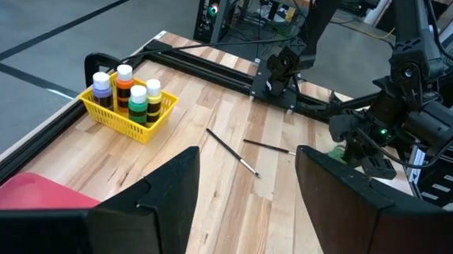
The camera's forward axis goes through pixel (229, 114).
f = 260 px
How far and in which direction is the bottle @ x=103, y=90 from the gripper's fingertips? Give it as x, y, z in millimetres using camera axes x right, y down, z forward. (-236, -61, 350)
